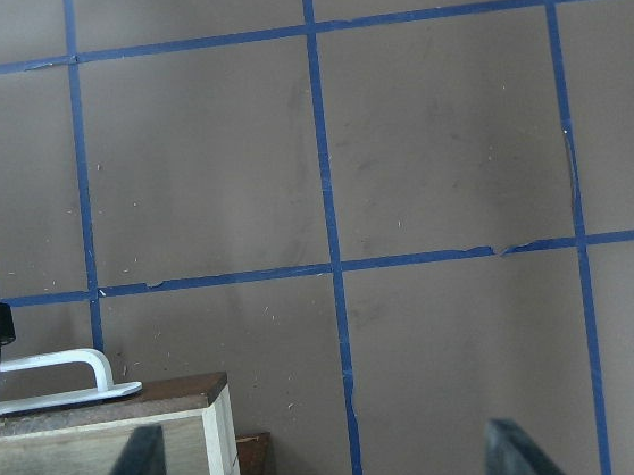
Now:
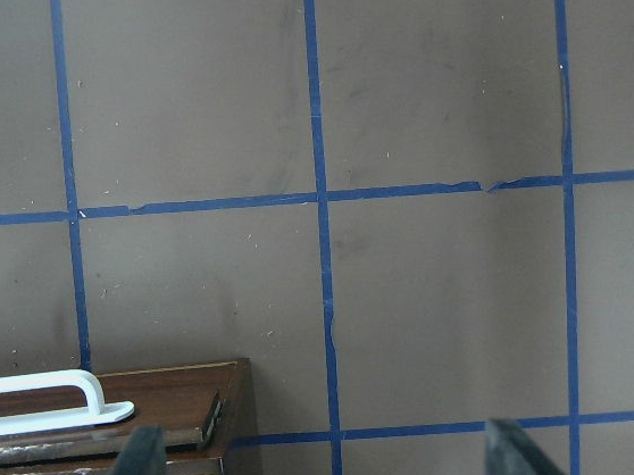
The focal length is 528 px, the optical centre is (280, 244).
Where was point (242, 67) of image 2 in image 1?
[254, 146]
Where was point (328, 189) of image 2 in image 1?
[342, 259]
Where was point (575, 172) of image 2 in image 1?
[587, 233]
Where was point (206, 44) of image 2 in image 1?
[218, 126]
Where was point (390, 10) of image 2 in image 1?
[394, 86]
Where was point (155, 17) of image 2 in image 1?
[169, 103]
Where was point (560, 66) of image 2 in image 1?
[564, 131]
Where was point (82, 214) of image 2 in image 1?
[102, 292]
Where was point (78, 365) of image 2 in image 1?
hidden
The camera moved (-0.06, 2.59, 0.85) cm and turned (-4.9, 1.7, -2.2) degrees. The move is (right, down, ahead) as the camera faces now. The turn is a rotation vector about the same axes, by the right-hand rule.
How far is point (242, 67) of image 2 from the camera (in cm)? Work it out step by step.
Same point in image 1: (254, 146)
Lens distortion: small
With the camera's turn undone = (254, 146) rotated by (4.9, -1.7, 2.2) degrees = (242, 97)
Disparity in y = 97 - 67 = 30 px
Pixels from centre = 97 - 244 = -147 px
Depth = (focal length * move down - pixels from centre * move ahead) / disparity = (528 * 2.59 - (-147) * 0.85) / 30 = (1367.52 - (-124.95)) / 30 = 1492.47 / 30 = 49.7 cm
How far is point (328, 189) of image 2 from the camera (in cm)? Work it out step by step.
Same point in image 1: (342, 259)
Lens distortion: small
With the camera's turn undone = (342, 259) rotated by (4.9, -1.7, 2.2) degrees = (326, 216)
Disparity in y = 216 - 189 = 27 px
Pixels from centre = 216 - 244 = -28 px
Depth = (focal length * move down - pixels from centre * move ahead) / disparity = (528 * 2.59 - (-28) * 0.85) / 27 = (1367.52 - (-23.8)) / 27 = 1391.32 / 27 = 51.5 cm
